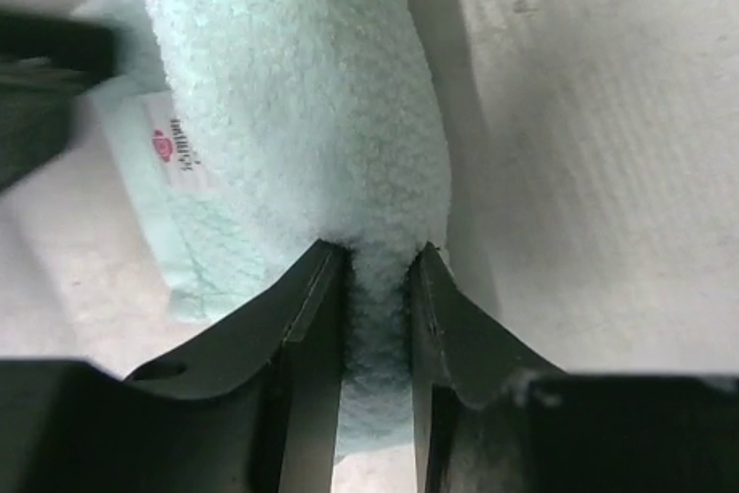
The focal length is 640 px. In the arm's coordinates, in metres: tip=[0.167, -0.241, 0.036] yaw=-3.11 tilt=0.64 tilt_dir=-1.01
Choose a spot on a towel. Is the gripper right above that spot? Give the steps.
Towel: pixel (297, 70)
Going straight down, the gripper lands at: (414, 214)
Gap right in the image ≈ -0.017 m
Gap up in the image ≈ 0.044 m
Image right, in the arm's axes = (cos(yaw), sin(yaw)) = (cos(-3.11), sin(-3.11)) = (-1.000, -0.032)
Image up, in the arm's axes = (-sin(yaw), cos(yaw)) = (0.032, -1.000)
Move = gap right × image right + gap up × image up = -0.017 × (-1.000, -0.032) + 0.044 × (0.032, -1.000) = (0.018, -0.043) m
Target = tip + move = (0.167, -0.241) + (0.018, -0.043) = (0.185, -0.284) m
Distance to move = √(0.018² + (-0.043)²) = 0.047 m
Lined up (within 0.02 m)? 0.047 ≥ 0.02, so no
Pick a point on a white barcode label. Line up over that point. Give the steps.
White barcode label: pixel (185, 174)
Going straight down, the gripper lands at: (414, 214)
Gap right in the image ≈ -0.069 m
Gap up in the image ≈ 0.006 m
Image right, in the arm's axes = (cos(yaw), sin(yaw)) = (cos(-3.11), sin(-3.11)) = (-1.000, -0.032)
Image up, in the arm's axes = (-sin(yaw), cos(yaw)) = (0.032, -1.000)
Move = gap right × image right + gap up × image up = -0.069 × (-1.000, -0.032) + 0.006 × (0.032, -1.000) = (0.069, -0.004) m
Target = tip + move = (0.167, -0.241) + (0.069, -0.004) = (0.236, -0.245) m
Distance to move = √(0.069² + (-0.004)²) = 0.069 m
Already lined up (within 0.02 m)? 0.069 ≥ 0.02, so no
